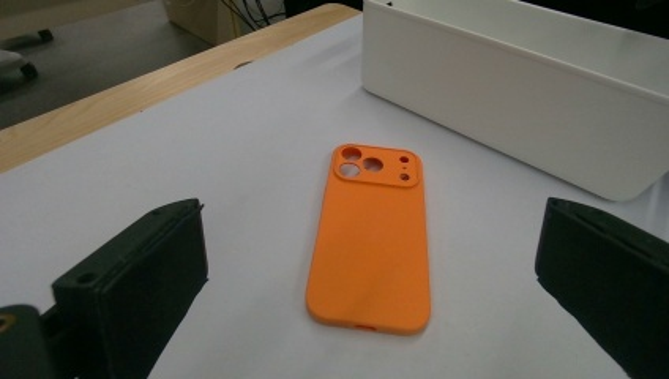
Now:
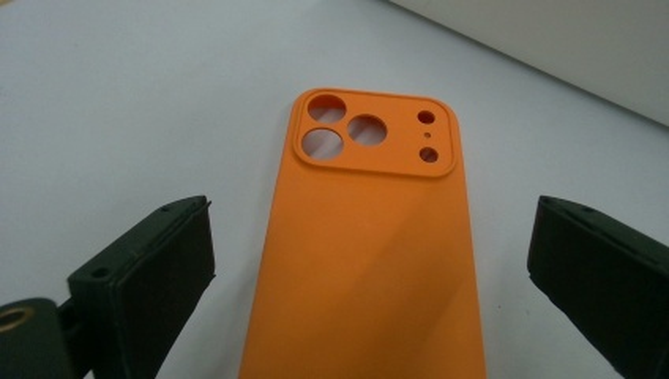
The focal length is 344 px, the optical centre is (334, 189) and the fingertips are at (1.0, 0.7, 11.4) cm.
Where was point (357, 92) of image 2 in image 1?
[367, 146]
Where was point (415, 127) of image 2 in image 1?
[398, 163]
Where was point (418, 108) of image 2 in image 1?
[400, 154]
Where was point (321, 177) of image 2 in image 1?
[349, 185]
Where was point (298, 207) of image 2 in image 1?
[337, 198]
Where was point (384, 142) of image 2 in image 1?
[381, 170]
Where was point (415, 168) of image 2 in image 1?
[398, 182]
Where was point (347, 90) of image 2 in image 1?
[362, 145]
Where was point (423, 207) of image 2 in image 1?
[401, 202]
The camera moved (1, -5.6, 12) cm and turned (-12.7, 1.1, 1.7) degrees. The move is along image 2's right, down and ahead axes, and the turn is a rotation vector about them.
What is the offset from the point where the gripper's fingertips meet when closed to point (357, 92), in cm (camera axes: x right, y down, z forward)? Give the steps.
Match in image 1: (367, 146)
Lens distortion: small
Corrected for the turn = (367, 146) rotated by (12.7, -1.1, -1.7) degrees = (359, 64)
Shift in y = 64 − 92 = -28 px
Pixels from centre = 64 − 189 = -125 px
Depth = (focal length × move down − pixels from centre × move ahead) ÷ shift = (344 × (-5.6) − (-125) × 12) ÷ (-28) = (-1926.4 − (-1500)) ÷ (-28) = -426.4 ÷ (-28) = 15.2 cm
Right of the camera = (x − centre x) × depth ÷ focal length = (357 − 334) × 15.2 ÷ 344 = 1.0 cm
Down from the camera = (y − centre y) × depth ÷ focal length = (92 − 189) × 15.2 ÷ 344 = -4.3 cm
From the fingertips = (right, down, depth) − fingertips = (1.0, -4.3, 15.2) − (1.0, 0.7, 11.4) = (0.0, -5.0, 3.8) cm
Between the fingers? no
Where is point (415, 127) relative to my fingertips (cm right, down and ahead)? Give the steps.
Match in image 1: (398, 163)
Lens distortion: small
Corrected for the turn = (398, 163) rotated by (12.7, -1.1, -1.7) degrees = (392, 82)
Shift in y = 82 − 127 = -45 px
Pixels from centre = 82 − 189 = -107 px
Depth = (focal length × move down − pixels from centre × move ahead) ÷ shift = (344 × (-5.6) − (-107) × 12) ÷ (-45) = (-1926.4 − (-1284)) ÷ (-45) = -642.4 ÷ (-45) = 14.3 cm
Right of the camera = (x − centre x) × depth ÷ focal length = (415 − 334) × 14.3 ÷ 344 = 3.4 cm
Down from the camera = (y − centre y) × depth ÷ focal length = (127 − 189) × 14.3 ÷ 344 = -2.6 cm
From the fingertips = (right, down, depth) − fingertips = (3.4, -2.6, 14.3) − (1.0, 0.7, 11.4) = (2.4, -3.3, 2.9) cm
Between the fingers? no
